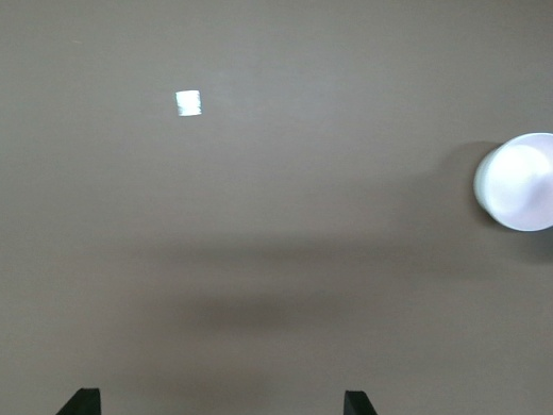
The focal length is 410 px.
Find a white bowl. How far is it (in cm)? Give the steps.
Pixel: (521, 180)
Edge pixels: (504, 225), (547, 133)
Apparent size = sqrt((547 - 504)^2 + (225 - 133)^2) = 102 px
True size ≈ 12.1 cm
Distance = focal length * true size / apparent size = 410 * 12.1 / 102 = 48.6 cm
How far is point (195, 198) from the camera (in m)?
0.558
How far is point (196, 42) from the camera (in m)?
0.518
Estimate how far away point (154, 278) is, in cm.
58.3
